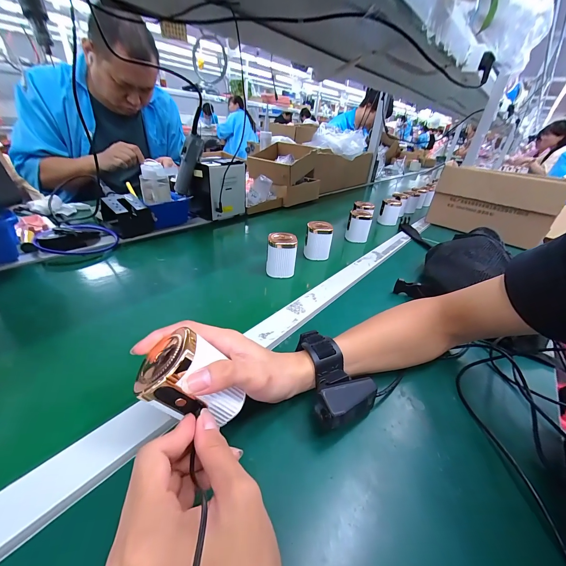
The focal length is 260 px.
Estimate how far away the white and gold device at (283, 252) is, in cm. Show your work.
Endpoints: (283, 232), (280, 278)
Actual span: about 8.9 cm
Span in the image = sqrt((283 - 280)^2 + (278 - 232)^2) = 46 px
Depth = focal length * actual span / span in the image = 260 * 8.9 / 46 = 50.3 cm
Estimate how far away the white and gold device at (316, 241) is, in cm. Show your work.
Endpoints: (318, 220), (318, 261)
Actual span: about 8.8 cm
Span in the image = 261 - 220 = 41 px
Depth = focal length * actual span / span in the image = 260 * 8.8 / 41 = 55.8 cm
